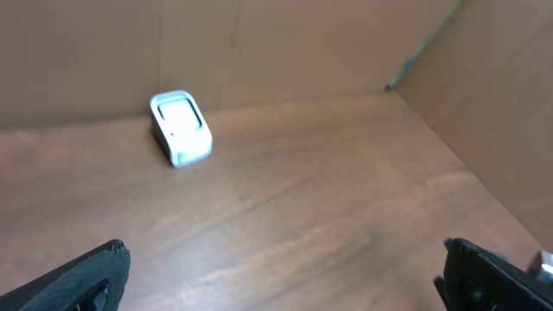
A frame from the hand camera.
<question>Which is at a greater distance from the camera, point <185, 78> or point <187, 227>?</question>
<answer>Point <185, 78> is farther.</answer>
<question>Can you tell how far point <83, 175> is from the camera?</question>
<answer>About 491 mm.</answer>
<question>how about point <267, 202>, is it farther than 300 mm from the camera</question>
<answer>yes</answer>
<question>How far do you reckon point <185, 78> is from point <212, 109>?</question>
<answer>Around 117 mm, point to point.</answer>
